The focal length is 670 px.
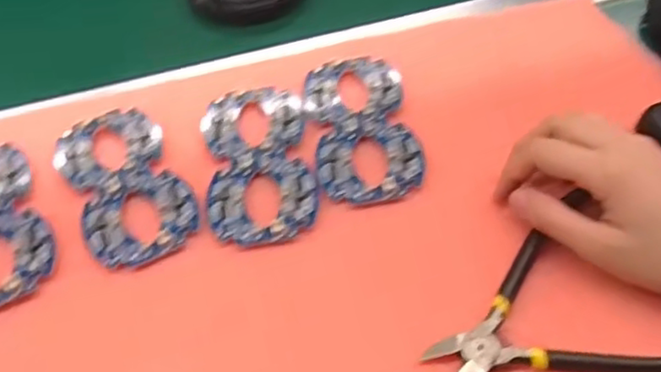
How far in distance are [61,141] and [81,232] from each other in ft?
0.260

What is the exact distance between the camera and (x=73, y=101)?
46.9 centimetres

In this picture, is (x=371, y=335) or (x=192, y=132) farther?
(x=192, y=132)

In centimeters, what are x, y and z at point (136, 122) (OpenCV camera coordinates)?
(-13.1, -4.3, 45.2)

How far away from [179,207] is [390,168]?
130 mm

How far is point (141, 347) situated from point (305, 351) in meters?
0.086

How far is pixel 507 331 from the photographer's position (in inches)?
13.61

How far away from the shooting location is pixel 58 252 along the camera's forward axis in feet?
1.269

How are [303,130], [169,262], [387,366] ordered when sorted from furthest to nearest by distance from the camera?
1. [303,130]
2. [169,262]
3. [387,366]

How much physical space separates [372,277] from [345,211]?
4.8 cm

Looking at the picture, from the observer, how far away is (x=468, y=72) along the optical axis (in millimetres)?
487

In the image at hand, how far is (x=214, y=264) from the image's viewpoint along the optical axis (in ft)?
1.253

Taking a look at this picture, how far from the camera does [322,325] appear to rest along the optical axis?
355 millimetres

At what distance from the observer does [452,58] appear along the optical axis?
49.0 centimetres

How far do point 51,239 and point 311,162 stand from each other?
0.529 feet

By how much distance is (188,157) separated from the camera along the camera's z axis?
1.409ft

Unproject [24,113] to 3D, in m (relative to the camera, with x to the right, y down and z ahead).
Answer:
(-0.212, -0.050, 0.464)

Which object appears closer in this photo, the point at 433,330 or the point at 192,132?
the point at 433,330

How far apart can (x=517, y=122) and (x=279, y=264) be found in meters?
0.193

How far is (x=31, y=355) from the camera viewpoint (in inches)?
13.78

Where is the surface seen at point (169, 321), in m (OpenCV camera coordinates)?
(-0.087, 0.073, 0.360)

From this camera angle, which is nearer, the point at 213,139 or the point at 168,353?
the point at 168,353

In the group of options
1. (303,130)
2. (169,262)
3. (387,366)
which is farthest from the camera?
(303,130)
